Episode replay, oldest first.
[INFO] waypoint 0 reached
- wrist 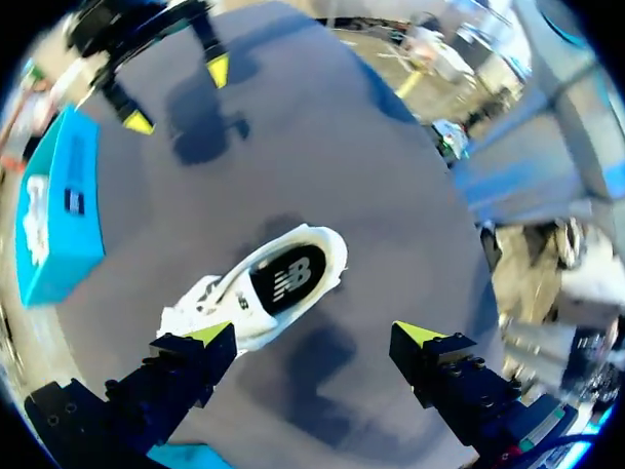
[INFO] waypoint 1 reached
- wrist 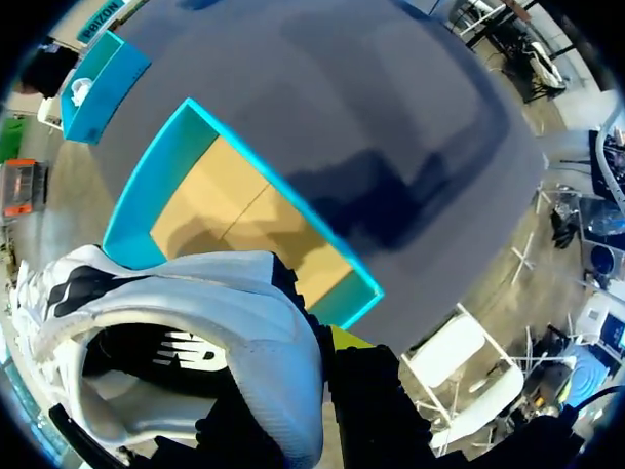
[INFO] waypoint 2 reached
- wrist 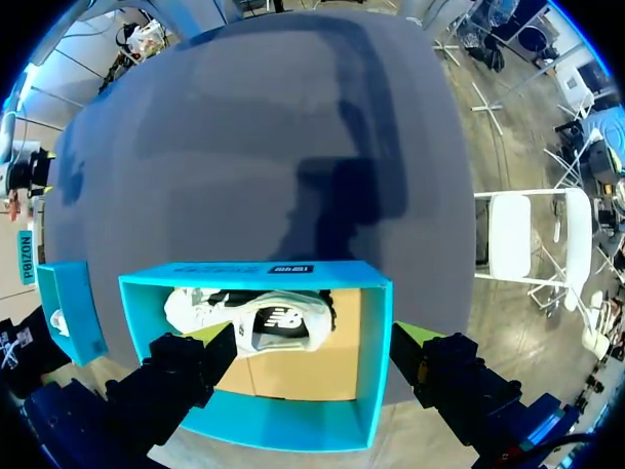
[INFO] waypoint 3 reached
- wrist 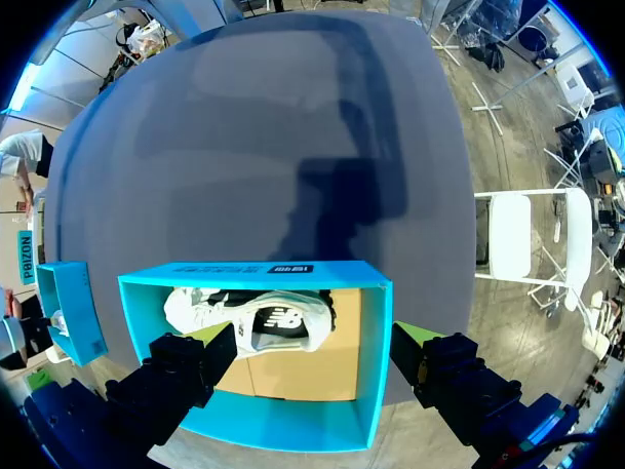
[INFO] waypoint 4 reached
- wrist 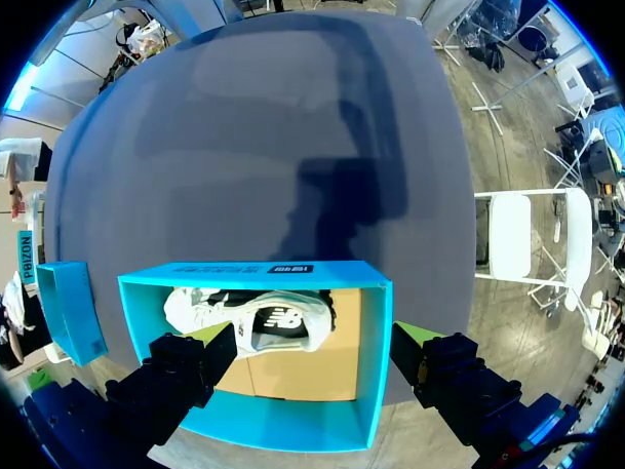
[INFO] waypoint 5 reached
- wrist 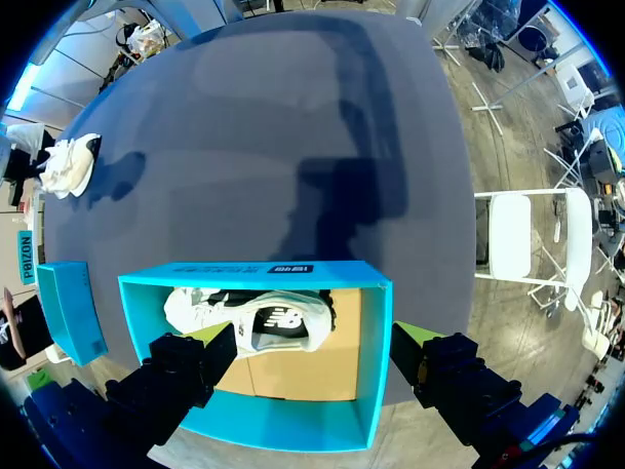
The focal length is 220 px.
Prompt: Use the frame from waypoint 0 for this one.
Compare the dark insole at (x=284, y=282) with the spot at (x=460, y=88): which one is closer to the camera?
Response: The dark insole at (x=284, y=282).

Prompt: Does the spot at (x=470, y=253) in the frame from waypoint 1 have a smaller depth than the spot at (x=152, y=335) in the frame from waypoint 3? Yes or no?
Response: No.

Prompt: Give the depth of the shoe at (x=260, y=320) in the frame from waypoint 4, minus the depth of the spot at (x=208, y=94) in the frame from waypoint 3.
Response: -4.8 centimeters.

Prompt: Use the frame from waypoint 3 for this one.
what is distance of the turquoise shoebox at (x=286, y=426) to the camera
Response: 27.6 centimeters.

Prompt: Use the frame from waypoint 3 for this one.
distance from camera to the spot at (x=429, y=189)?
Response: 33.9 centimeters.

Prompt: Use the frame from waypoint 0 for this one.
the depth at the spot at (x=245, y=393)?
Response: 25.6 centimeters.

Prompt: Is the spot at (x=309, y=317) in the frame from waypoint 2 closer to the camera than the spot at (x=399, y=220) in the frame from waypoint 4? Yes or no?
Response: Yes.

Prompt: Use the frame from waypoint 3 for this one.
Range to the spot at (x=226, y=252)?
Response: 35.5 centimeters.

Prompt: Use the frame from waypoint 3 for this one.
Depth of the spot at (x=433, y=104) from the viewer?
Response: 33.4 centimeters.

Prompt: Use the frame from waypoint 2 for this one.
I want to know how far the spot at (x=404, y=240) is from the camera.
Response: 34.3 centimeters.

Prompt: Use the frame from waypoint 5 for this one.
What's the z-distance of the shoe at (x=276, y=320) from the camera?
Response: 30.5 centimeters.

